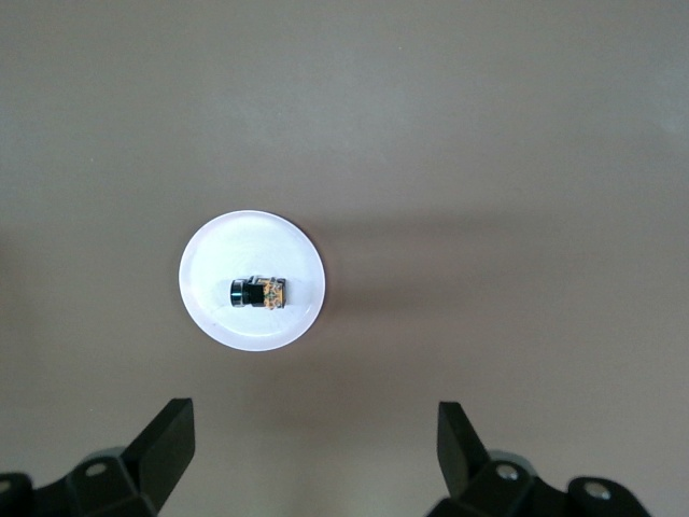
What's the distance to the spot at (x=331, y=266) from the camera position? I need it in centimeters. It's 53.7 cm away.
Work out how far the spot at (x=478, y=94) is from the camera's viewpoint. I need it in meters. About 0.490 m.
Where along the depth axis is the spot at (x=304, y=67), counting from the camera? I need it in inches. Approximately 19.1 in.
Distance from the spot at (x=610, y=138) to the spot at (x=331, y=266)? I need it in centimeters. roughly 37.5 cm
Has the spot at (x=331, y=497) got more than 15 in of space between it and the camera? Yes
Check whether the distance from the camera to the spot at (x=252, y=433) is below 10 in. No
